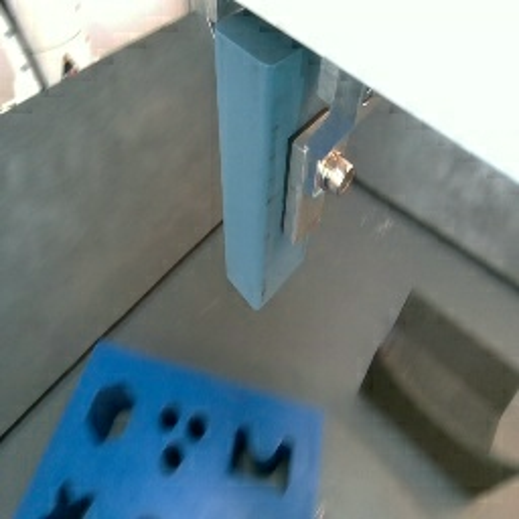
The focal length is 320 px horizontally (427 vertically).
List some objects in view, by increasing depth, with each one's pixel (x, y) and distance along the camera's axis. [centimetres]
- blue board with holes: [138, 436]; 27.5 cm
- gray curved block: [434, 380]; 34.0 cm

